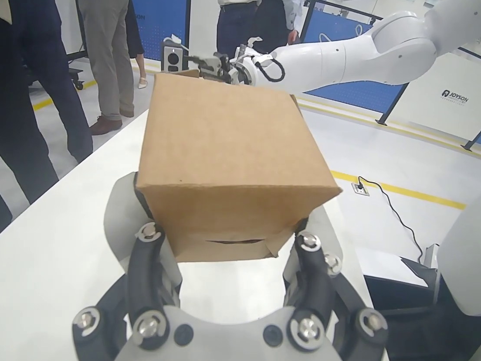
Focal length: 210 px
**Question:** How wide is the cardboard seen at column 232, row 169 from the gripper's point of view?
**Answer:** around 8.0 centimetres

